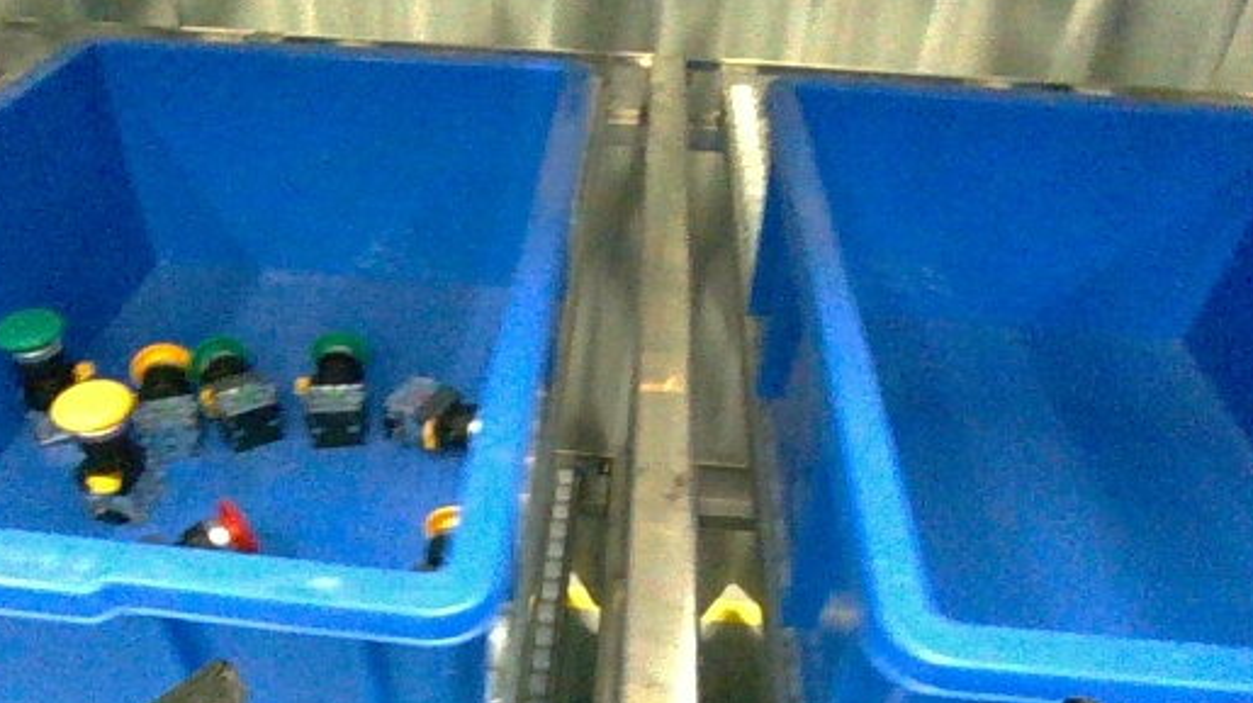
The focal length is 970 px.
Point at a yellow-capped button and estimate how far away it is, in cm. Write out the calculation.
Position in the image: (96, 409)
Endpoints: (49, 409), (135, 409)
Apparent size = 135 − 49 = 86 px
Physical size ≈ 4.6 cm
Depth = focal length × physical size ÷ apparent size = 970 × 4.6 ÷ 86 = 51.9 cm
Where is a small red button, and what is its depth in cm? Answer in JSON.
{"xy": [232, 524], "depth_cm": 51.2}
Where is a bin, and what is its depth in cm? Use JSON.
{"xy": [139, 567], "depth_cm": 29.7}
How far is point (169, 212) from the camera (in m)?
0.737
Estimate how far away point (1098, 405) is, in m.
0.675
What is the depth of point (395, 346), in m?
0.674
